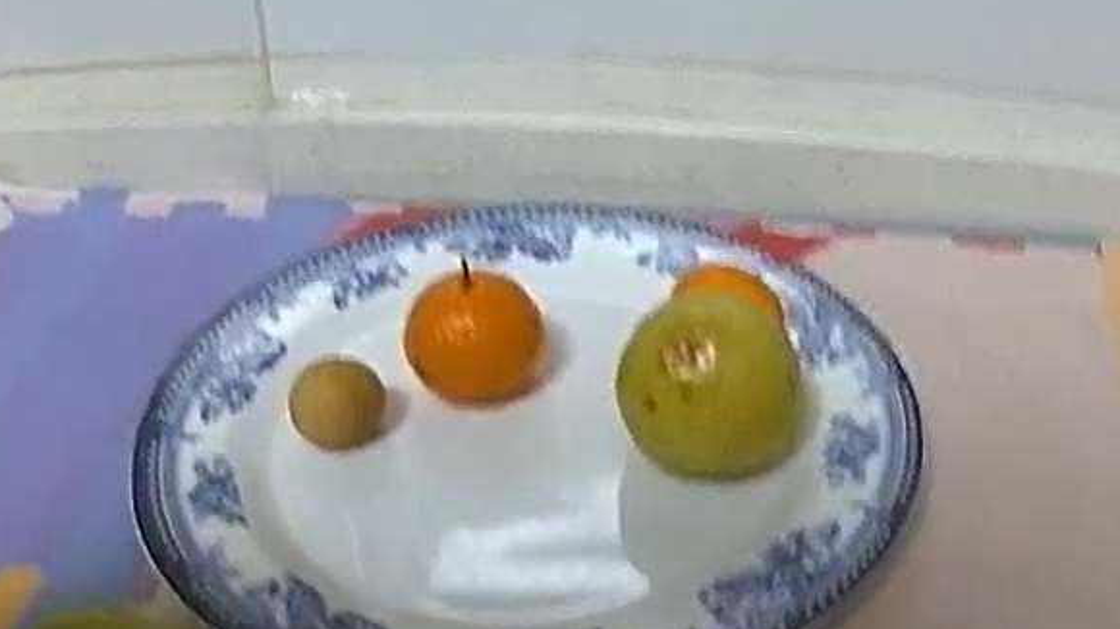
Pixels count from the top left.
If the small brownish fruit @ <336, 400> is tapped gently on its left side as the camera sees it, so it shifts a bit, are the green apple and the small brownish fruit @ <336, 400> closer together or further apart afterwards? -> closer together
Would sliding the green apple leftward in the image start closing the horizontal gap to the tangerine @ <472, 338>? -> yes
